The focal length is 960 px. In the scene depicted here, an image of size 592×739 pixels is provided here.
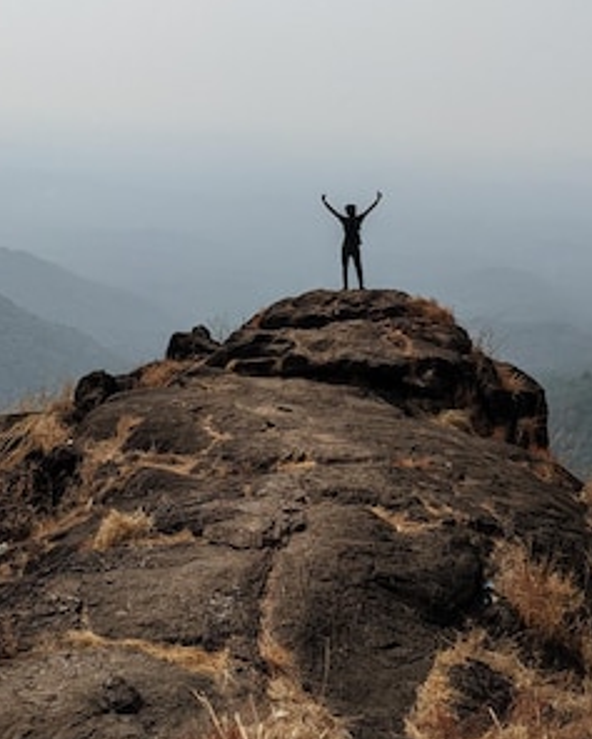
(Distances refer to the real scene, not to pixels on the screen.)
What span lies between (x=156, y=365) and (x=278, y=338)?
5.66ft

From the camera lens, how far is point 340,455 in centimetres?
949

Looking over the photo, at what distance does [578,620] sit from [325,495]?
237 centimetres

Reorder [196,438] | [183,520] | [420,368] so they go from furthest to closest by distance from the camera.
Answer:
[420,368] > [196,438] > [183,520]

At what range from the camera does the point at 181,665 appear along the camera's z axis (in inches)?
244

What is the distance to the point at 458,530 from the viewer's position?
8.18 metres

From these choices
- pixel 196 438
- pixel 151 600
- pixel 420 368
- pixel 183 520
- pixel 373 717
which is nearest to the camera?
pixel 373 717

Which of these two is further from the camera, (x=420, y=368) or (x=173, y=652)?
(x=420, y=368)

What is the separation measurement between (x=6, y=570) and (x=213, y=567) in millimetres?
1744

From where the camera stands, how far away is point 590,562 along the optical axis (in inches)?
336

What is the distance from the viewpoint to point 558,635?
710 cm

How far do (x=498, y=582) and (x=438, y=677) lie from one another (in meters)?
1.50

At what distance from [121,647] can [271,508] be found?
7.26ft

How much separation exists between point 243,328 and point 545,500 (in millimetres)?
5971

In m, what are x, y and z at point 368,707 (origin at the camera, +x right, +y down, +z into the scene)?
(0.45, 2.02, 5.91)

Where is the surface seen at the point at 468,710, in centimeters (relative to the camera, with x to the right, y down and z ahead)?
(107, 210, 603)

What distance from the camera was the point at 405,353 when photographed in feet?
42.1

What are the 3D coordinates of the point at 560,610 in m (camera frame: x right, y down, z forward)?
(1.98, 1.80, 7.20)

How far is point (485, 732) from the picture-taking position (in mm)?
5785

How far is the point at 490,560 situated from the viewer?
7.95 metres

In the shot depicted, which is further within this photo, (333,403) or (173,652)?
(333,403)

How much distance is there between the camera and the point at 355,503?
8506 mm
